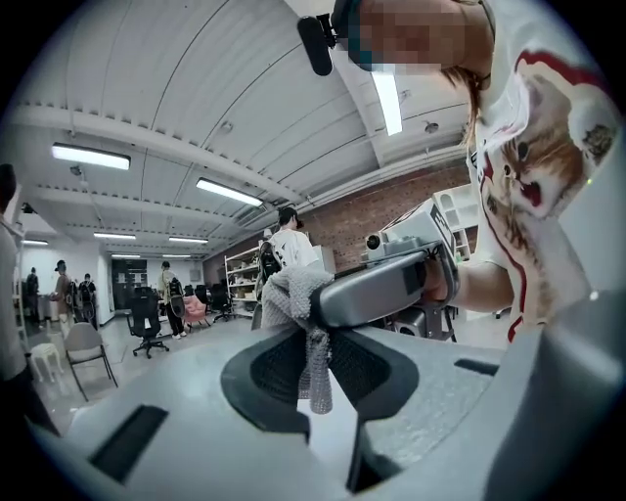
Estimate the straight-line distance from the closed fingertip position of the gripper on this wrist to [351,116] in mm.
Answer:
2395

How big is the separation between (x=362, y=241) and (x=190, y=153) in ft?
10.485

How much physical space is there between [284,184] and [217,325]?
394.9cm

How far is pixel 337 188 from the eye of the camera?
9.147ft

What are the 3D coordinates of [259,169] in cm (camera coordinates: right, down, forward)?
(-97.6, -140.6, 237.0)

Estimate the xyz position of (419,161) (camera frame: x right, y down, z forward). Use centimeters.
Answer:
(185.3, -153.9, 208.3)

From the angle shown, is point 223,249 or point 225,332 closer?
point 225,332

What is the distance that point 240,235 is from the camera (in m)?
4.907

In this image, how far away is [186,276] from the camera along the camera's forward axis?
14.961ft

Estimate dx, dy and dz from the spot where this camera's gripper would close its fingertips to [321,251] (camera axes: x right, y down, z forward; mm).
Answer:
(117, 9, 2597)

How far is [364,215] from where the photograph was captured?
2878mm

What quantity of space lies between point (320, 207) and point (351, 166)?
115.5 centimetres

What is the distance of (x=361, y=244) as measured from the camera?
2.898 m

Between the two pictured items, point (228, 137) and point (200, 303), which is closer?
point (228, 137)

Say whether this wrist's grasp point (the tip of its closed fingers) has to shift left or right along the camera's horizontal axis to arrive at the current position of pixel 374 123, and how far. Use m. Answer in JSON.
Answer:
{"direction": "right", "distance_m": 0.855}

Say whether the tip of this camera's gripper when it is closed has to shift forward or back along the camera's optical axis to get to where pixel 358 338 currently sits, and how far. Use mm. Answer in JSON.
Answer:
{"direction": "back", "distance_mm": 31}

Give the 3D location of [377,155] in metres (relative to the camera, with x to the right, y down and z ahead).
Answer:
(1.043, -1.563, 2.126)

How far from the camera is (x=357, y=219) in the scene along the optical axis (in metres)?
2.952

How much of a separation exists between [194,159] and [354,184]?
268.6 cm

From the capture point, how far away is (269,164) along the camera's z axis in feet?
7.573

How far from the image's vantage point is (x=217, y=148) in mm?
1661

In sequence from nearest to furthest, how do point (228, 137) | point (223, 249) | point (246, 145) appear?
point (228, 137)
point (246, 145)
point (223, 249)

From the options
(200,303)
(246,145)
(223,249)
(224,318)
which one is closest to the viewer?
(246,145)

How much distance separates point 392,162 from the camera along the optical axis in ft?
8.463

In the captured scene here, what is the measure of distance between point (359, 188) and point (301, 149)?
1.368 metres

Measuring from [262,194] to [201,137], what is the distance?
1.820 m

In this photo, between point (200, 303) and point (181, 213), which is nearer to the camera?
point (181, 213)
